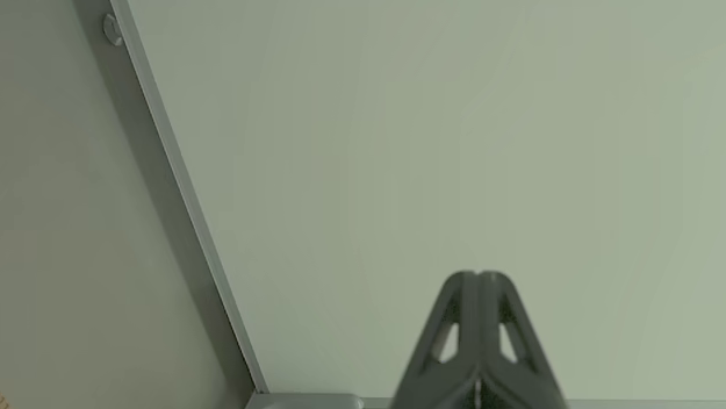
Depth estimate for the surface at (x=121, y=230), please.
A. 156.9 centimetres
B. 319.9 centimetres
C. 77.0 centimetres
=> C. 77.0 centimetres
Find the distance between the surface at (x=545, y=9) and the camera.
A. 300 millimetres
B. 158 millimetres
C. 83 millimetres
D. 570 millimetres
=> D. 570 millimetres
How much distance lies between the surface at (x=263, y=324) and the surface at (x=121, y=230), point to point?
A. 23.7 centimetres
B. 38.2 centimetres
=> A. 23.7 centimetres
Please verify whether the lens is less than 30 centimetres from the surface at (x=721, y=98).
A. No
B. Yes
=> A. No
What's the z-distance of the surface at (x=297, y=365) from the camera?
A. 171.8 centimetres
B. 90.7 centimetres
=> B. 90.7 centimetres
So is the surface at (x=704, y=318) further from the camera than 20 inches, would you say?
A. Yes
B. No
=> A. Yes
